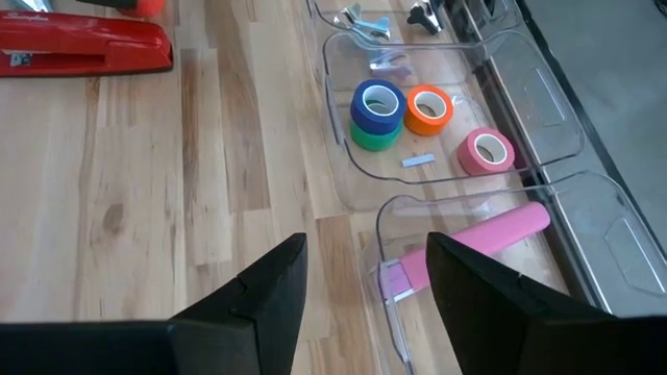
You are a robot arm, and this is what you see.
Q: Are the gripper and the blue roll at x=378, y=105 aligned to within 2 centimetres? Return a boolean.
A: False
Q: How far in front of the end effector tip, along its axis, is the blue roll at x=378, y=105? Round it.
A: About 32 centimetres
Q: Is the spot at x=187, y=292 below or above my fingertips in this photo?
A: Below
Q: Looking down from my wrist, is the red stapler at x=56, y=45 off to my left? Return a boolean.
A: True
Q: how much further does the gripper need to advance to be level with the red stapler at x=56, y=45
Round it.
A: About 29 centimetres
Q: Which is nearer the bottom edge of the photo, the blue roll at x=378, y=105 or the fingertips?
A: The fingertips
